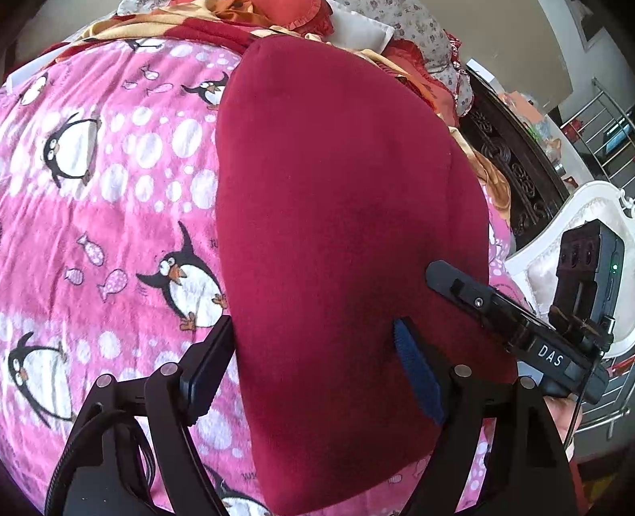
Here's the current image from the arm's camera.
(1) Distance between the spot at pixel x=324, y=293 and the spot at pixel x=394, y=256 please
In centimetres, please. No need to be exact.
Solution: ~4 centimeters
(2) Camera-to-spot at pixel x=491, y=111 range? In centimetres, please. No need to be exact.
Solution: ~83 centimeters
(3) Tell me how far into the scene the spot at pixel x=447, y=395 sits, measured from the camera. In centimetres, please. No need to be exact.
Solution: ~6 centimeters
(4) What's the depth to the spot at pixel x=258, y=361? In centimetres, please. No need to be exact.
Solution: ~9 centimeters
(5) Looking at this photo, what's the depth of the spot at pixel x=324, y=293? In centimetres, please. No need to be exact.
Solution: ~9 centimeters
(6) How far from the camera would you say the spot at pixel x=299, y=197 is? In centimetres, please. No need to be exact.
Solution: ~10 centimeters
